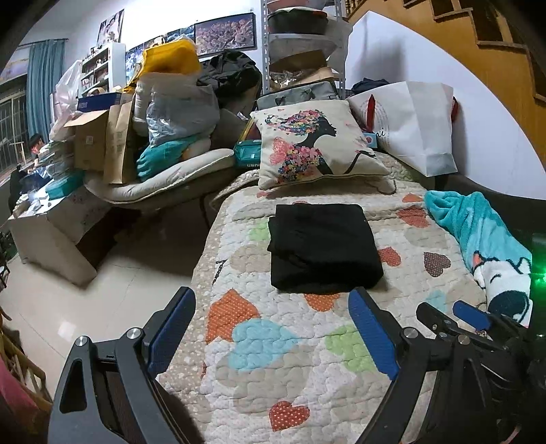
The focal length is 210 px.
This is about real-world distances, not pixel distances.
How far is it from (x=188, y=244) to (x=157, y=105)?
67.8 cm

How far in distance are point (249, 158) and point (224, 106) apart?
565 mm

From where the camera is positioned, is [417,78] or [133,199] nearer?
[133,199]

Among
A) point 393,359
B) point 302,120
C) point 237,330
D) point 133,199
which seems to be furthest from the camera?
point 133,199

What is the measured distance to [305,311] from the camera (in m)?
0.298

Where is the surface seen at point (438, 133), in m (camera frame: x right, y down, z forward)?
(0.540, -0.313, 0.468)

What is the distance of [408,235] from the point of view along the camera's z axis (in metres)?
0.419

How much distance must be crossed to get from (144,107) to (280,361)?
0.967 meters

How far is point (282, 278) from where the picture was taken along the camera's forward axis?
321 mm

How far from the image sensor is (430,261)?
0.349m

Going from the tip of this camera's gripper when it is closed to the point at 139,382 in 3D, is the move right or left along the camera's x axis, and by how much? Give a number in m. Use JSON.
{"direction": "left", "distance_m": 0.043}

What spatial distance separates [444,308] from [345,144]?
1.580ft

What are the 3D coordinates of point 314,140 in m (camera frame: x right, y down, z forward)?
(0.120, -0.253, 0.546)

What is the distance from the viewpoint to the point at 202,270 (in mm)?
414

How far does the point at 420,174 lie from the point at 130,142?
3.705ft

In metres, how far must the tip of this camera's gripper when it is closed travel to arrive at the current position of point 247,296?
0.213

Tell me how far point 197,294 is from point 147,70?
3.036 feet

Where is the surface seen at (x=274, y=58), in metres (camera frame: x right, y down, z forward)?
(0.014, -0.946, 0.878)

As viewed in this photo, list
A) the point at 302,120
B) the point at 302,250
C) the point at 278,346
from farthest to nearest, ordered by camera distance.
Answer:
the point at 302,120
the point at 302,250
the point at 278,346

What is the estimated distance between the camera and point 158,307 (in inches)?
27.45

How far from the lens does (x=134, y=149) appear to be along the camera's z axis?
67.2cm

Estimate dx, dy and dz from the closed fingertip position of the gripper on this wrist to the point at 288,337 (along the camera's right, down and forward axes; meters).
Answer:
(0.023, 0.114, 0.133)

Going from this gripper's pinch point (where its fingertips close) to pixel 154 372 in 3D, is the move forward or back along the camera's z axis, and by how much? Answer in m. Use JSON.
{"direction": "back", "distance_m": 0.073}

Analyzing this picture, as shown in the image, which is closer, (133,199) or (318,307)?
(318,307)

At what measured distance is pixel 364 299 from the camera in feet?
0.333

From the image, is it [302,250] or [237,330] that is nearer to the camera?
[237,330]

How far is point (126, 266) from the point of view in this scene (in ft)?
2.885
